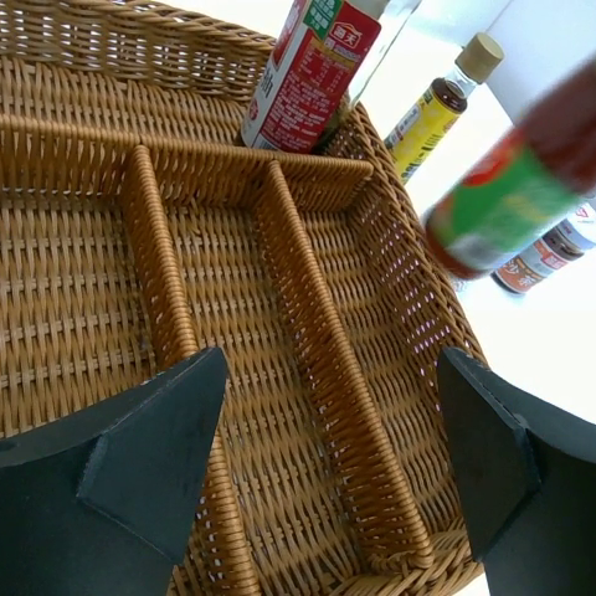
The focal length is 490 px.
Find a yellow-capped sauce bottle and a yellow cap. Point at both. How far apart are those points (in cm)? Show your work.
Yellow-capped sauce bottle: pixel (435, 112), depth ≈ 39.8 cm
Yellow cap: pixel (479, 58), depth ≈ 36.3 cm
Offset in the image plane ≈ 3.8 cm
Depth offset = 39.8 − 36.3 = 3.5 cm
Straight-line distance = √(offset in the image plane² + depth offset²) = √(3.8² + 3.5²) = 5.2 cm
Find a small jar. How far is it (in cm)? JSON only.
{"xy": [579, 235], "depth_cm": 42.6}
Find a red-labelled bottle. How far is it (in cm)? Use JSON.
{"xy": [575, 135], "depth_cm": 22.2}
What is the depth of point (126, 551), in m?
0.08
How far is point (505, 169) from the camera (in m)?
0.25
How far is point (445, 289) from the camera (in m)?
0.34
